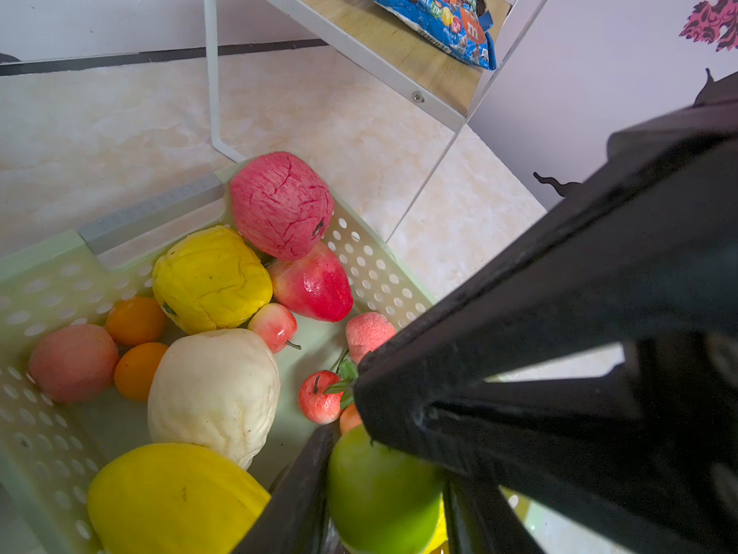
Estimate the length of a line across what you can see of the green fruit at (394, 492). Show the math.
Real size ≈ 2.8 cm
Opposite edges: (327, 491), (441, 493)
Size in the image = √((441 - 327)² + (493 - 491)²) = 114 px
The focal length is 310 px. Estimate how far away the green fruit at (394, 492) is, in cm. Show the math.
Distance = focal length · real size / size in the image = 310 · 2.8 / 114 = 7.6 cm
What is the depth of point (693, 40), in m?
0.378
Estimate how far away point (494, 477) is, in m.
0.062
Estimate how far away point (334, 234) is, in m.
0.266
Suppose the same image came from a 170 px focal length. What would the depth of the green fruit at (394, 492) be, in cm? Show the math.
Distance = focal length · real size / size in the image = 170 · 2.8 / 114 = 4.2 cm
